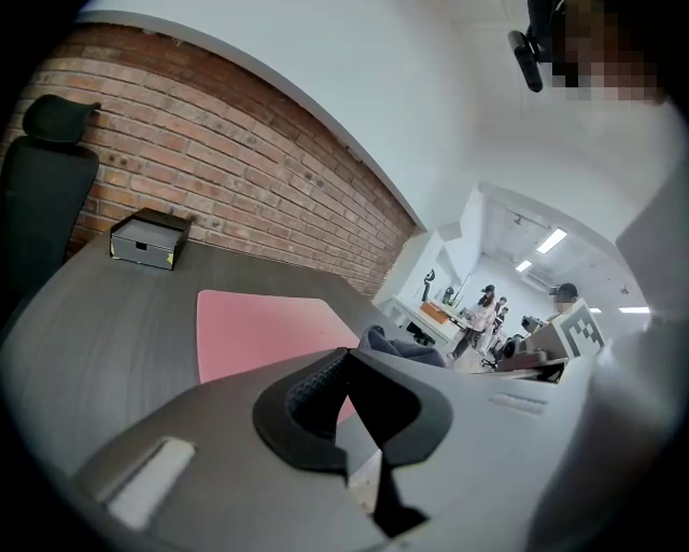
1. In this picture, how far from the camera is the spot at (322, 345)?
17.1in
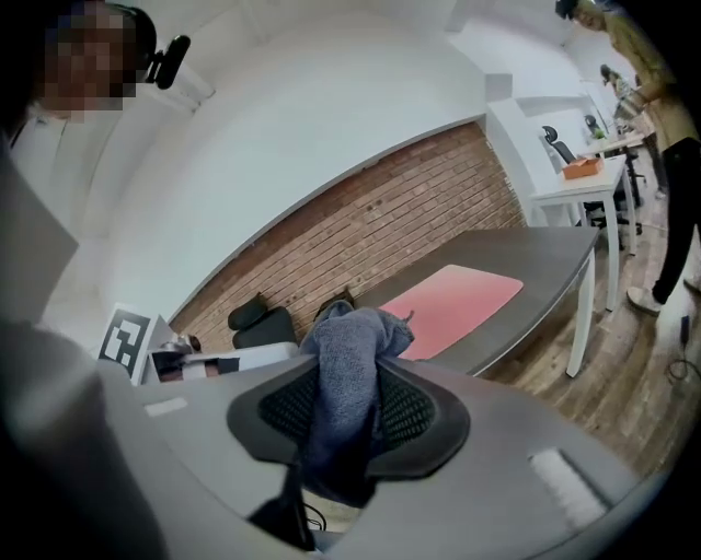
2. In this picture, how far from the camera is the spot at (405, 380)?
2.7in
